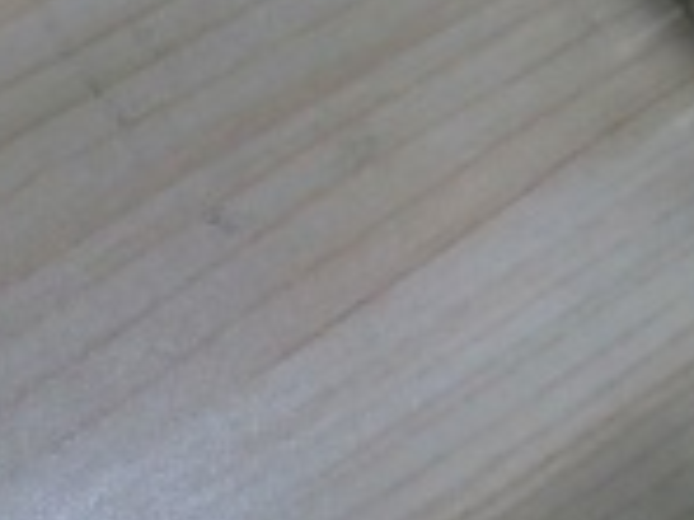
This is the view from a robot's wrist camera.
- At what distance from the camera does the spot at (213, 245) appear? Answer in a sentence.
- Along the camera's viewing axis, the spot at (213, 245) is 112 millimetres out.
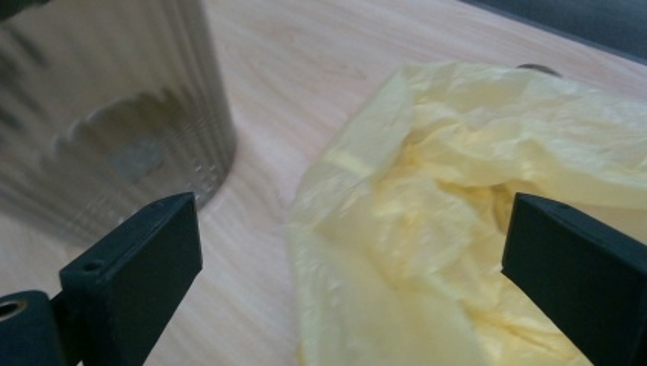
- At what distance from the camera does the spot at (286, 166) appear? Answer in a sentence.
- Along the camera's viewing axis, the spot at (286, 166) is 277 millimetres out.
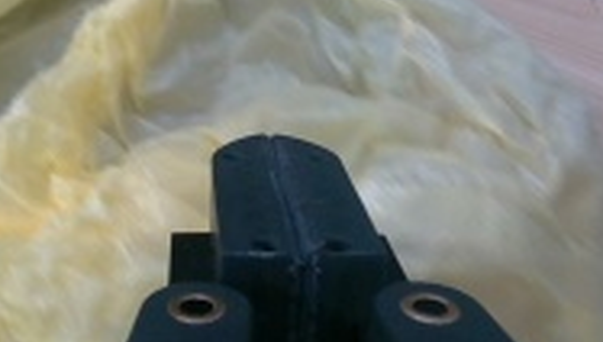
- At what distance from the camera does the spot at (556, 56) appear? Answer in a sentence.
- Along the camera's viewing axis, the spot at (556, 56) is 517 millimetres out.
